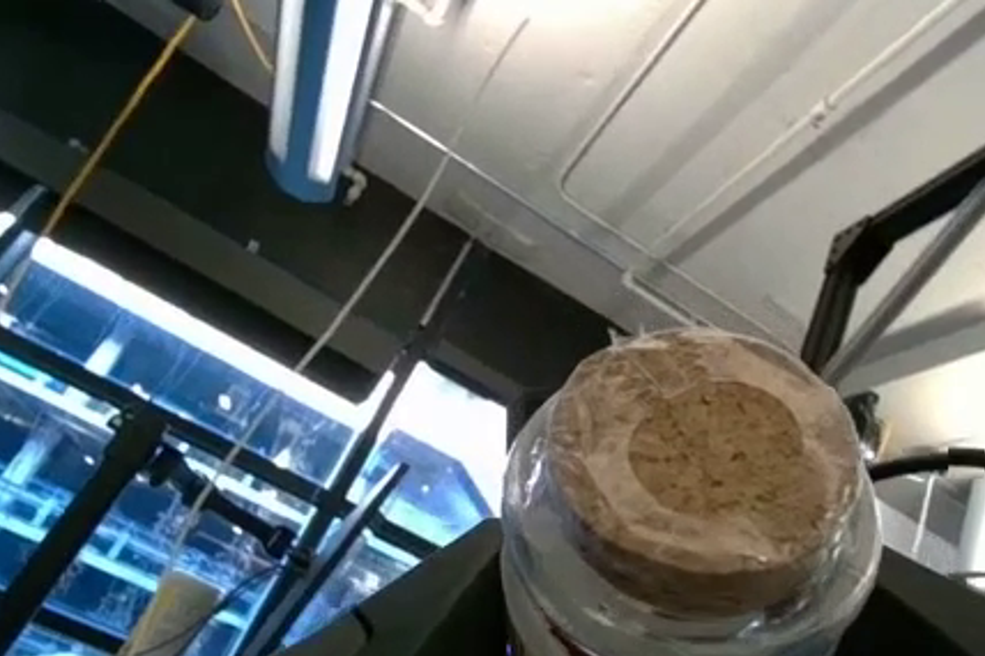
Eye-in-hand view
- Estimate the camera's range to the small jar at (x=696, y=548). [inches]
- Estimated at 2.7 in.
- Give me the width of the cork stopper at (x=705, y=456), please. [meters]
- The cork stopper at (x=705, y=456): about 0.031 m.
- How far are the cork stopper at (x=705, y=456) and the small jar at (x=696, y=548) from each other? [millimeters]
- Looks like 10 mm.
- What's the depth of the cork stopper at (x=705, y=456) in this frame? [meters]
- 0.074 m from the camera.
